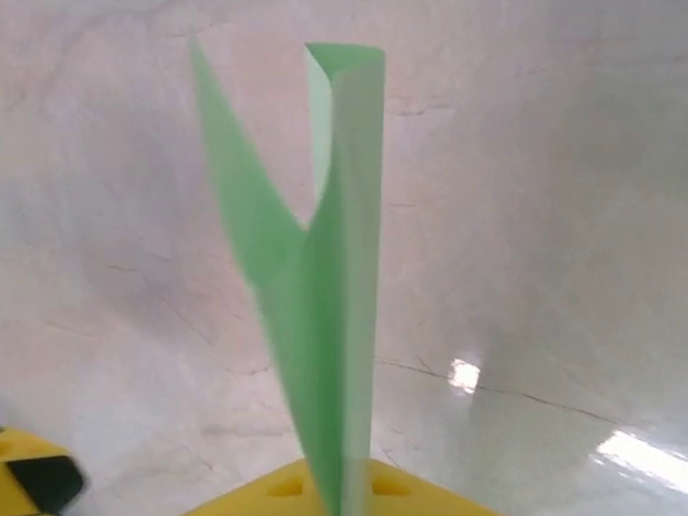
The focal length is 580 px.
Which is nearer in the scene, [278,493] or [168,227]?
[278,493]

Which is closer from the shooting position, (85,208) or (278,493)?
(278,493)

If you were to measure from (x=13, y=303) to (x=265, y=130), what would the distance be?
289mm

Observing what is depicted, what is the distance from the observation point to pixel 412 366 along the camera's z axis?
18.7cm

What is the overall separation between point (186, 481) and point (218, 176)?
0.548 feet

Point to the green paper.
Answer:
(338, 301)

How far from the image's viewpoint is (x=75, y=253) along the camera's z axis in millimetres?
322

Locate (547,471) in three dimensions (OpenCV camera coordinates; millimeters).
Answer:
(58, 62, 164)

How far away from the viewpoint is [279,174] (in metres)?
0.208

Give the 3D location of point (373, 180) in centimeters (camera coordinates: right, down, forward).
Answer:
(0.9, -2.4, 18.3)

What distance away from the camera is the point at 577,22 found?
0.450ft

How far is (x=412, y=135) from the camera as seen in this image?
6.72 inches

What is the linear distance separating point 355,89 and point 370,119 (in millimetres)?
10

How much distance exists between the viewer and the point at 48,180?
1.066 feet

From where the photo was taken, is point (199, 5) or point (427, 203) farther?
point (199, 5)

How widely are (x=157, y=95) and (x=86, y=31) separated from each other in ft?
0.202

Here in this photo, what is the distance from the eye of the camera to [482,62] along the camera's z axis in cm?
15.3

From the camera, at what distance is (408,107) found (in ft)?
0.558
